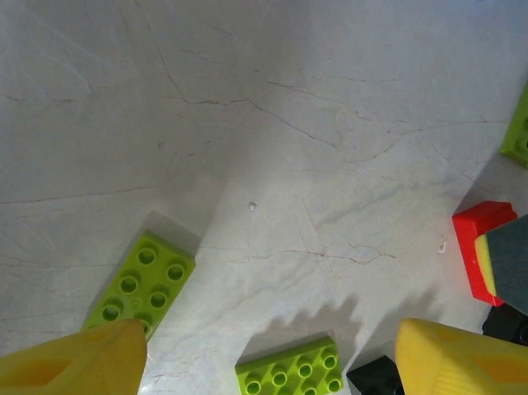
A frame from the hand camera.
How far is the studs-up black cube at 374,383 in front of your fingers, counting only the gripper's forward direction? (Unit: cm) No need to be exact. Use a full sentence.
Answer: The axial distance from the jaws to the studs-up black cube at 374,383 is 7 cm.
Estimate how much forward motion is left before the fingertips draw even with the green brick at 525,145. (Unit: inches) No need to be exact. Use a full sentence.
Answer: Only counting the approach direction, the green brick at 525,145 is forward of the fingertip plane by 6 in.
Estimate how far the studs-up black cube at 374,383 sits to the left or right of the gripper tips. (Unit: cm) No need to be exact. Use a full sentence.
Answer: The left/right displacement of the studs-up black cube at 374,383 relative to the tool tip is 7 cm right.
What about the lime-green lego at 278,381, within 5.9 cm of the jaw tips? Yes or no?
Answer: no
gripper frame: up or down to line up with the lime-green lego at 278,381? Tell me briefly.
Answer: Move down.
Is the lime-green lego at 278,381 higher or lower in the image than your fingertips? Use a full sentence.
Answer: In the image, the lime-green lego at 278,381 appears lower than the fingertips.
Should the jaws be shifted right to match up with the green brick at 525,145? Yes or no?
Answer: yes
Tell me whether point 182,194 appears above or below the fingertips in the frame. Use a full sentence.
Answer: Point 182,194 appears above the fingertips in the frame.
